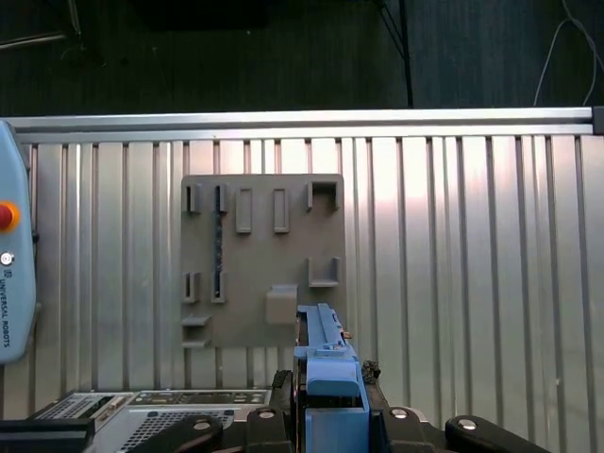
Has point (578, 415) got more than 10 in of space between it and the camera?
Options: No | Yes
Yes
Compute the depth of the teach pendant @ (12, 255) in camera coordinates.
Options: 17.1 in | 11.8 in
17.1 in
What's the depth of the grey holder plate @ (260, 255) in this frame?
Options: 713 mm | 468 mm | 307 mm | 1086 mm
468 mm
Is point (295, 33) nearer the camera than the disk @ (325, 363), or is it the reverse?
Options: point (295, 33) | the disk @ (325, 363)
the disk @ (325, 363)
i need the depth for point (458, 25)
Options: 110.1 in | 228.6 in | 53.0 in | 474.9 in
53.0 in
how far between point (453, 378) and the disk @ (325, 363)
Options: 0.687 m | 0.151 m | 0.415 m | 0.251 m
0.415 m
